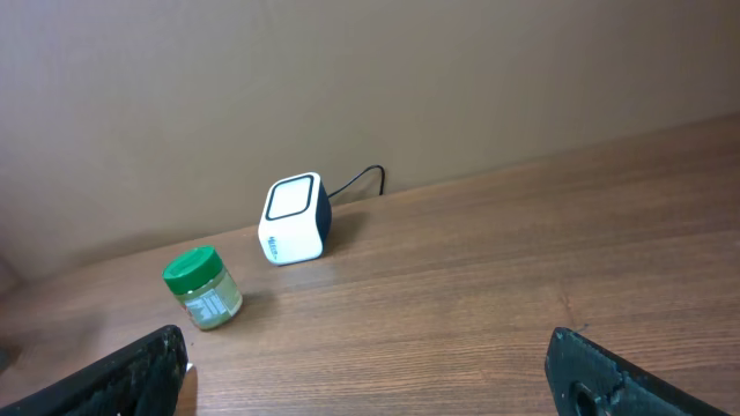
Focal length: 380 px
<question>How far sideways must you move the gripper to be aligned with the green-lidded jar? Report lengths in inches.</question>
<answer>left: 7.6 inches</answer>
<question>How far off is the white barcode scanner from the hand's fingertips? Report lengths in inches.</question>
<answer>about 17.3 inches</answer>
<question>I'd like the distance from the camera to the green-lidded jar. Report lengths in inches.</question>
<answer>about 16.8 inches</answer>
